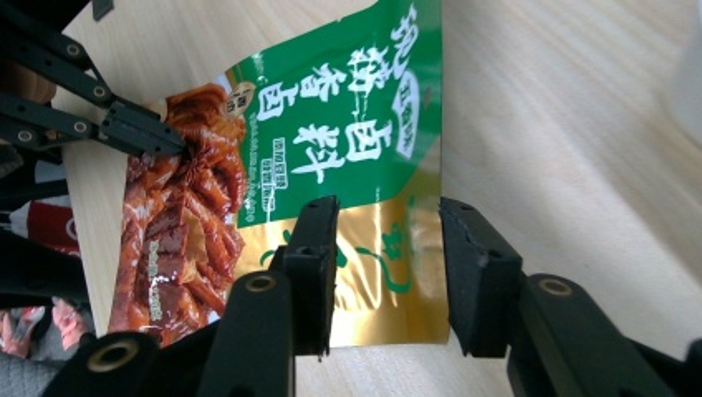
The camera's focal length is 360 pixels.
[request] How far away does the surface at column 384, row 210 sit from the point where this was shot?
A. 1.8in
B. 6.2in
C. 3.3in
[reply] B
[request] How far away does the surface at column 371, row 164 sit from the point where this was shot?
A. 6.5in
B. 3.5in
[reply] A
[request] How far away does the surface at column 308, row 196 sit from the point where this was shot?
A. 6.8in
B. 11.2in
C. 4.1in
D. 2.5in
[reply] A
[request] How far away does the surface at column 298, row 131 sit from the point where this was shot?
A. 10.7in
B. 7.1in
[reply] B
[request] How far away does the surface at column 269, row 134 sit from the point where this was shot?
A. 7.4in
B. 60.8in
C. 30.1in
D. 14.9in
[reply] A
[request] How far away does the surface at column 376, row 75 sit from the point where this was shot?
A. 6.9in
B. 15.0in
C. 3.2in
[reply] A
